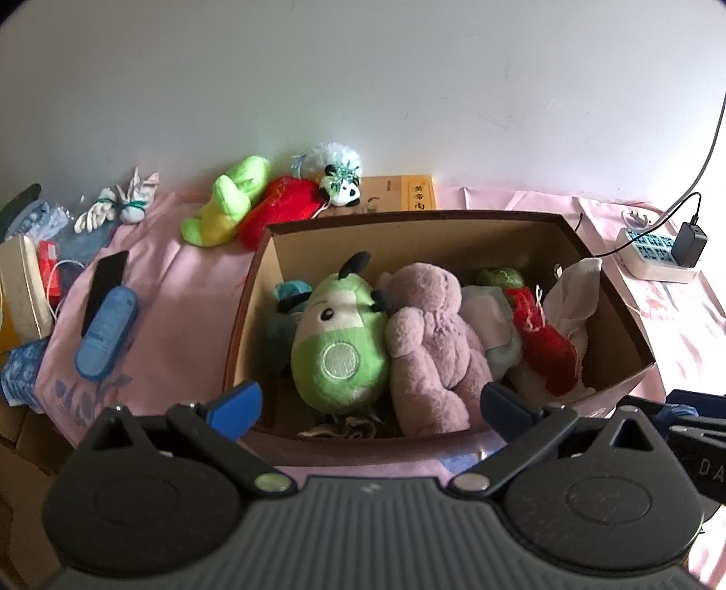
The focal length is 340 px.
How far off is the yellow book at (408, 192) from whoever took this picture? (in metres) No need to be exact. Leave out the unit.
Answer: 0.53
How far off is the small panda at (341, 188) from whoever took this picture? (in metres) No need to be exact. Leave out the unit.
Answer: 0.49
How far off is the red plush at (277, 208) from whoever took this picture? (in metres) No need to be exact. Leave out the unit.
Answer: 0.45
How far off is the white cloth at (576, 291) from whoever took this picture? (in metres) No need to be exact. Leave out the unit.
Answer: 0.27
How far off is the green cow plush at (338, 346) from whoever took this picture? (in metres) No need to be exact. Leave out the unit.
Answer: 0.21
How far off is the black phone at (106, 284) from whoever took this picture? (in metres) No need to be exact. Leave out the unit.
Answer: 0.41
